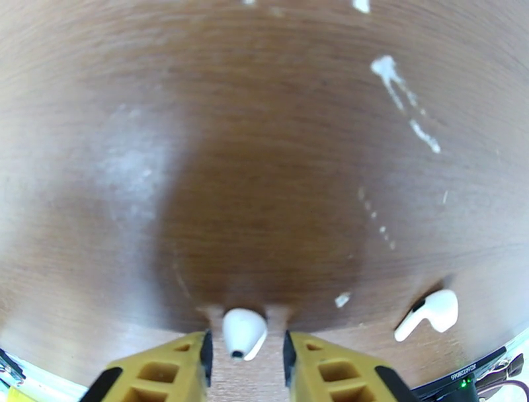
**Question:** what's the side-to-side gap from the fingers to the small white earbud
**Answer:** I'd say 5 millimeters left.

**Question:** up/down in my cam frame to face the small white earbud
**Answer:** Up, in the camera frame.

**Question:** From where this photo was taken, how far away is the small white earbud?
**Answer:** The small white earbud sits about 80 millimeters away.

